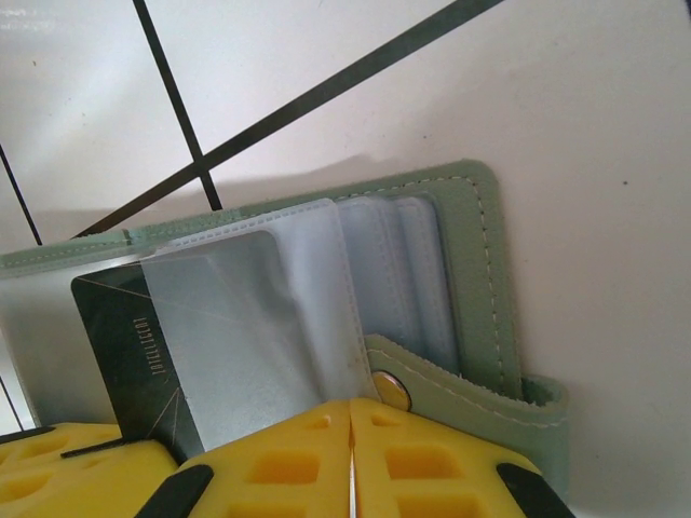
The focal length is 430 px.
- If the wallet were nudged slightly to the left in the image, would the gap between it and the dark card @ column 113, row 340 in the photo shrink?
= yes
- With left and right reversed by mistake, which of the wallet or the dark card @ column 113, row 340 would be picked as 'the one on the left'?
= the wallet
